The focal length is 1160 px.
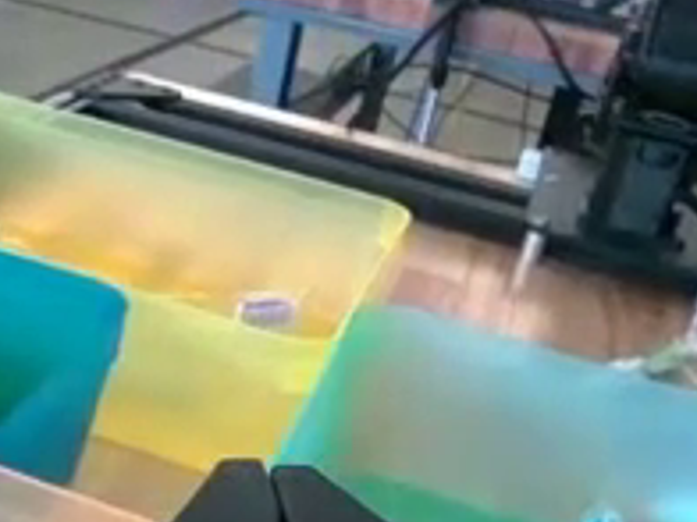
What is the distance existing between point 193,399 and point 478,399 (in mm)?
104

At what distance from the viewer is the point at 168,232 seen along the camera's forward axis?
641mm

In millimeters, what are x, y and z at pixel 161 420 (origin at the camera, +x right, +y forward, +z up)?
(-73, 438, -62)

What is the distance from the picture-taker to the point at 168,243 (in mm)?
642

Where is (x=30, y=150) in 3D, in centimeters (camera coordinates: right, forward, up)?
(-18.0, 63.6, 6.2)

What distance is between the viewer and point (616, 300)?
0.749m

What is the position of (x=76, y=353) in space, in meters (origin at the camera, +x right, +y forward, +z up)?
(-0.102, 0.421, -0.035)

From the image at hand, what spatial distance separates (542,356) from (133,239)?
30.2cm

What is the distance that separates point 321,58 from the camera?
93.28 inches

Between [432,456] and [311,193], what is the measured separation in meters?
0.228

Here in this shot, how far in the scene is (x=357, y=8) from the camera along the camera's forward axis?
1854mm

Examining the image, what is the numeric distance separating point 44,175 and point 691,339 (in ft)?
1.242

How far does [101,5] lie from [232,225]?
4.745 metres

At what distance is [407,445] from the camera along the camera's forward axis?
0.435 meters

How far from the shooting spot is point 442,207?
818 millimetres

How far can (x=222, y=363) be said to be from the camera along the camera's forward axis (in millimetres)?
423

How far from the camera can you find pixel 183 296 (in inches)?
24.65
